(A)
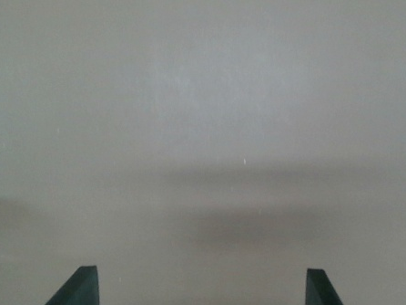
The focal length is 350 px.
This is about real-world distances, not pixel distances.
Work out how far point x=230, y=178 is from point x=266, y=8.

255 mm

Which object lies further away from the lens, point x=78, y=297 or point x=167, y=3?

Point x=167, y=3

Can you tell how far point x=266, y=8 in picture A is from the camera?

504 mm

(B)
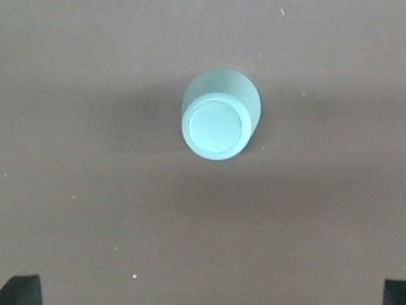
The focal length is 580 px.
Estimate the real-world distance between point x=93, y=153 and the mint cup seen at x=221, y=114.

162 mm

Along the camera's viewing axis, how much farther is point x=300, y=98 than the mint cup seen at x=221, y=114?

75 mm

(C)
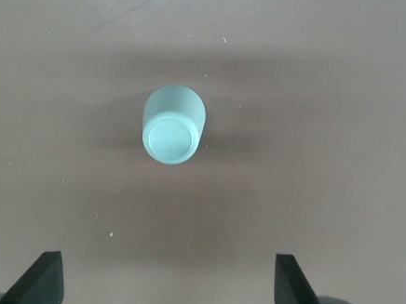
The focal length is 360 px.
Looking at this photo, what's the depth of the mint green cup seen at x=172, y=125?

348 mm

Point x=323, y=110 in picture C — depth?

434 mm

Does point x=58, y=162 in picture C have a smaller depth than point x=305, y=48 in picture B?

Yes

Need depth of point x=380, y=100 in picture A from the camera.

501 mm

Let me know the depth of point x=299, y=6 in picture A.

499 mm

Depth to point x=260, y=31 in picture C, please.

397 mm

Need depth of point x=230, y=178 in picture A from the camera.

532 mm

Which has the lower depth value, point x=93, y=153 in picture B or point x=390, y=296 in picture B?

Point x=390, y=296 in picture B

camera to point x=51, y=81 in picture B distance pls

553 mm

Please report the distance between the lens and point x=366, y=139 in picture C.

450 mm

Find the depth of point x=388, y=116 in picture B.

536 mm

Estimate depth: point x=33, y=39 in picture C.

392 mm

